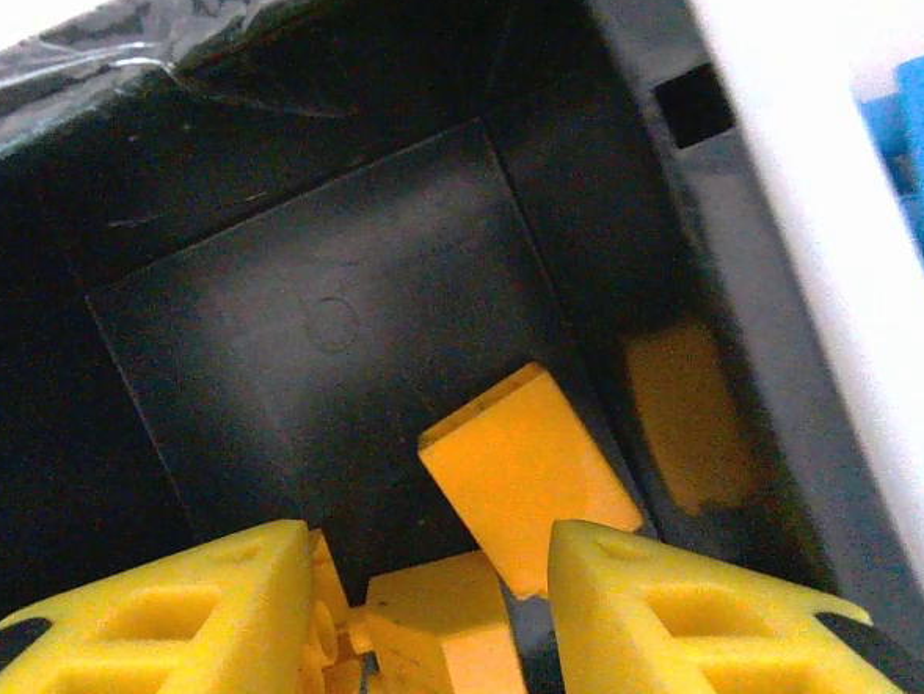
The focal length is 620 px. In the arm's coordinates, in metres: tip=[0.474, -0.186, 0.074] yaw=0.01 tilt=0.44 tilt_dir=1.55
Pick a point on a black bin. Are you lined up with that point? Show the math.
Black bin: at (327, 317)
Going straight down, the gripper lands at: (427, 486)
Offset right in the picture ≈ -0.023 m
Offset up in the picture ≈ 0.035 m
Picture right, in the arm's axes = (cos(yaw), sin(yaw)) = (cos(0.01), sin(0.01)) = (1.000, 0.010)
Picture up, in the arm's axes = (-sin(yaw), cos(yaw)) = (-0.010, 1.000)
Move = offset right × picture right + offset up × picture up = -0.023 × (1.000, 0.010) + 0.035 × (-0.010, 1.000) = (-0.023, 0.035) m
Target = tip + move = (0.474, -0.186) + (-0.023, 0.035) = (0.451, -0.151) m
Distance to move = √((-0.023)² + 0.035²) = 0.042 m
Lined up (within 0.02 m)? 0.042 ≥ 0.02, so no
